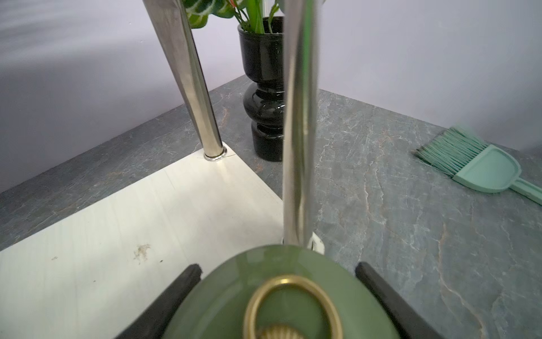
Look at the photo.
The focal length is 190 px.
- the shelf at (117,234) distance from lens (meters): 0.183
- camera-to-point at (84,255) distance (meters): 0.171
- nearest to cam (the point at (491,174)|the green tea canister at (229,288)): green tea canister at (229,288)
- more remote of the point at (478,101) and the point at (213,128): point at (478,101)
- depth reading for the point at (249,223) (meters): 0.185
